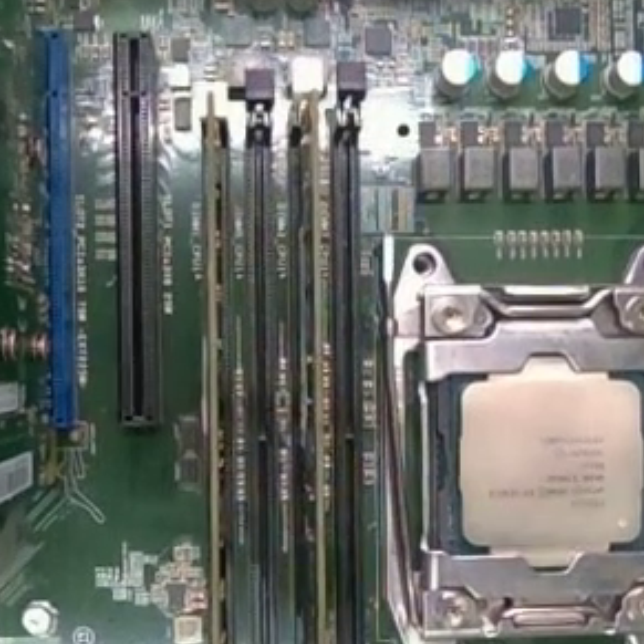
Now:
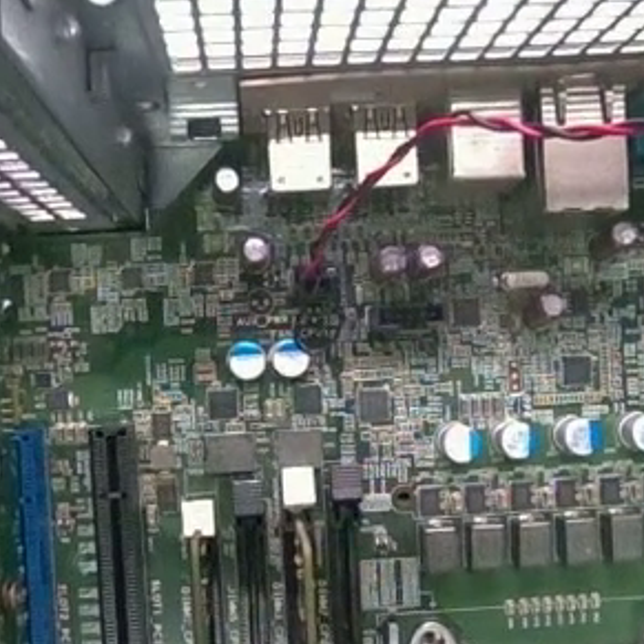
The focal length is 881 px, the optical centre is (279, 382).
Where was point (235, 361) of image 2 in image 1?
out of view
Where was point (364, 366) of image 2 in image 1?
[370, 5]
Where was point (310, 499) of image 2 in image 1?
[319, 87]
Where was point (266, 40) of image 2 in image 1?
out of view
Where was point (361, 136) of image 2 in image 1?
out of view
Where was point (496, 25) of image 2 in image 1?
out of view
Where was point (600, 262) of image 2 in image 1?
out of view
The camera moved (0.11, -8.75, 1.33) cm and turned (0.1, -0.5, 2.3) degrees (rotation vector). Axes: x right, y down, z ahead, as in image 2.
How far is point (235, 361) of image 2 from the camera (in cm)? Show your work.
In image 1: out of view, so can't triangulate
Depth ~ 18.7 cm
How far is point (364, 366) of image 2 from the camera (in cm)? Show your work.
In image 1: (370, 5)
Lens distortion: small
Corrected for the turn = (370, 5) rotated by (-0.1, 0.5, -2.3) degrees = (363, 3)
Parallax in y = 3 - 366 = -363 px
Pixels from centre = 3 - 382 = -379 px
Depth = (focal length * move down - pixels from centre * move ahead) / parallax = (881 * (-8.75) - (-379) * 1.33) / (-363) = (-7708.75 - (-504.07)) / (-363) = -7204.68 / (-363) = 19.8 cm
